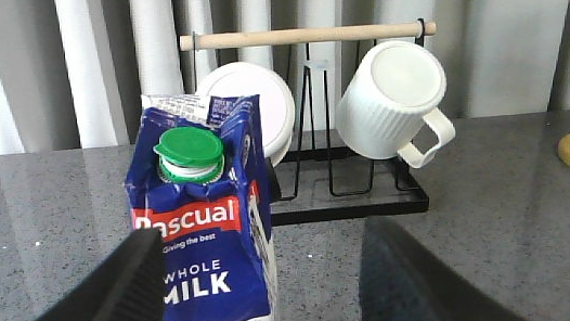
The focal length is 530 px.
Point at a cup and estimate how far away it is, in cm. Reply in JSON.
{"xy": [396, 91], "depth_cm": 44.9}
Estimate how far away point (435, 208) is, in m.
0.532
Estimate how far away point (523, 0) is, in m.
0.659
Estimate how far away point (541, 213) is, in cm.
52.2
